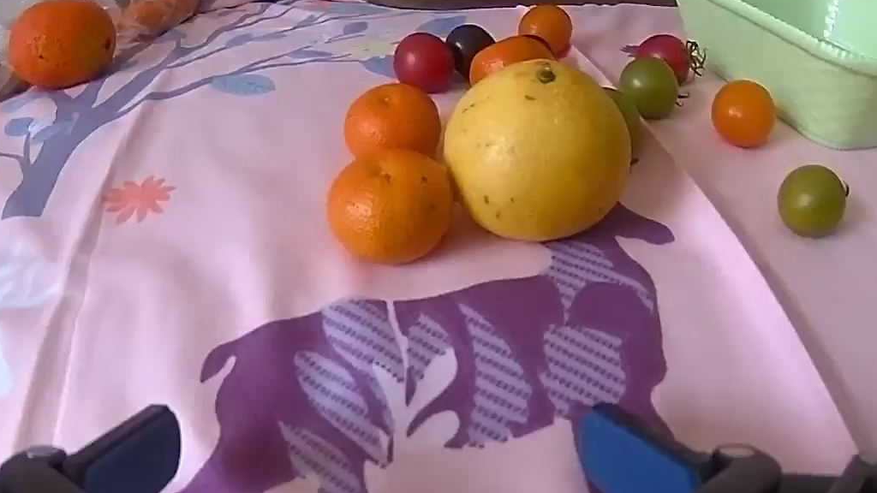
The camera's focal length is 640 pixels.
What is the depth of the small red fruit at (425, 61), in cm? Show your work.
Actual span ≈ 3.0 cm
Edges: (395, 50), (454, 72)
Span in the image = √((454 − 395)² + (72 − 50)²) = 63 px
Distance from the camera = focal length × actual span ÷ span in the image = 640 × 3.0 ÷ 63 = 30.5 cm
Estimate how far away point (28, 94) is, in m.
0.377
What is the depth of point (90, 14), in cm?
36.1
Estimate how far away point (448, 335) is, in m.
0.187
